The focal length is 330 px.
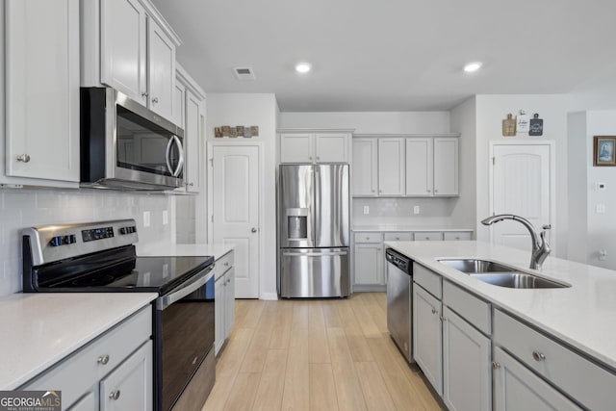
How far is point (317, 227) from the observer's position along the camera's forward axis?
13.4ft

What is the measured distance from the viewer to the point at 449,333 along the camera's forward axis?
1.75 meters

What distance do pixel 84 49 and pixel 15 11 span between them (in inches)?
14.0

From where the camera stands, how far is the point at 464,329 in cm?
156

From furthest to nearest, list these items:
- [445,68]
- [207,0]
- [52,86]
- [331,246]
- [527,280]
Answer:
[331,246] > [445,68] > [207,0] > [527,280] > [52,86]

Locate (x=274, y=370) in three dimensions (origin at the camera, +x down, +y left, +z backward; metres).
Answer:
(1.22, 0.25, -2.41)

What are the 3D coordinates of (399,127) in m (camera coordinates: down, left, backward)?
(-1.20, -1.42, -5.02)

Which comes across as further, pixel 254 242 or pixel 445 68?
pixel 254 242

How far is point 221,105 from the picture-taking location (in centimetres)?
419

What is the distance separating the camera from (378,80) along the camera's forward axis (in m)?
3.76

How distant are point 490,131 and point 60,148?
15.0 ft

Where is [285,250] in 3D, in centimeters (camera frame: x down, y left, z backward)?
(57, 29, -411)

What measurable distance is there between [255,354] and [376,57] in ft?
9.58

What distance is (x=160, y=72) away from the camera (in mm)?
2049

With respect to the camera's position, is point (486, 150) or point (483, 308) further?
point (486, 150)

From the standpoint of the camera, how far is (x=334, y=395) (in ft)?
6.86

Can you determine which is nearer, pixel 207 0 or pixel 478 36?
pixel 207 0

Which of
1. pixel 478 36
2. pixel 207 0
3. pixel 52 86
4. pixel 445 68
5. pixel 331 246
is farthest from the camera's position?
pixel 331 246

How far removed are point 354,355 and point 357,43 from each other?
2.65 meters

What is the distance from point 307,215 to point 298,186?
1.24 ft

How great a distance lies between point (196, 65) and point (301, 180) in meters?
1.70

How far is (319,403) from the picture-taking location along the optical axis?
2004 mm

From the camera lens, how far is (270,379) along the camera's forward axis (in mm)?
2279
